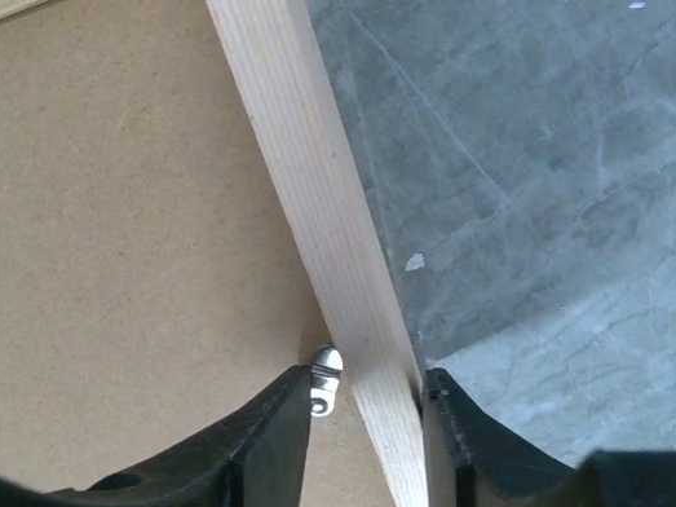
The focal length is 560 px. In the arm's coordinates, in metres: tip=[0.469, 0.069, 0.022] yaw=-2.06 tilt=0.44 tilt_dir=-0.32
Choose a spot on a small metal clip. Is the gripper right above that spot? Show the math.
Small metal clip: pixel (327, 367)
Spot straight below the gripper: (367, 378)
Error right in the picture ~ -0.011 m
Error up in the picture ~ 0.001 m
Picture right, in the arm's axes = (cos(yaw), sin(yaw)) = (cos(-2.06), sin(-2.06)) = (-0.470, -0.883)
Picture up, in the arm's axes = (-sin(yaw), cos(yaw)) = (0.883, -0.470)
Move = error right * picture right + error up * picture up = -0.011 * (-0.470, -0.883) + 0.001 * (0.883, -0.470) = (0.006, 0.009) m
Target = tip + move = (0.469, 0.069) + (0.006, 0.009) = (0.475, 0.078) m
Length of the move = sqrt(0.006**2 + 0.009**2) = 0.011 m
Lined up (within 0.02 m)? 0.011 < 0.02, so yes
